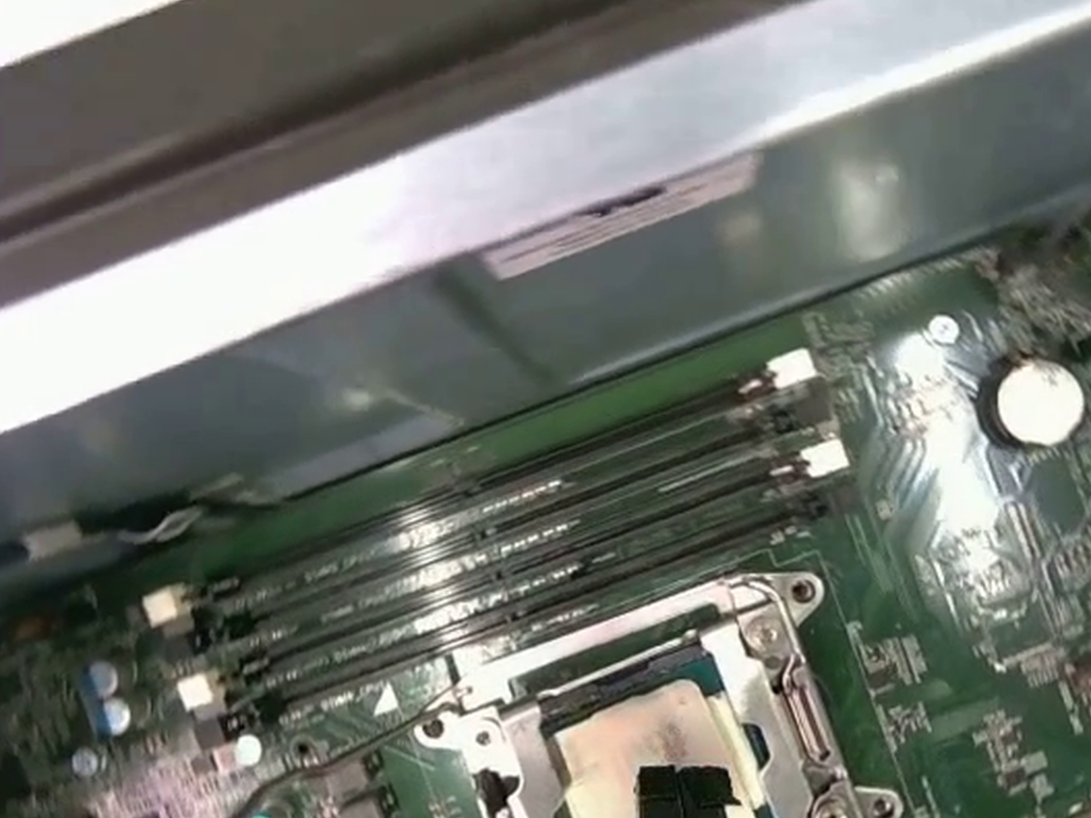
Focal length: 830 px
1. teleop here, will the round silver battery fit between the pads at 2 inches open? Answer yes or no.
Yes
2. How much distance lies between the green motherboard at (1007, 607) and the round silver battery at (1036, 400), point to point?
approx 1.9 inches
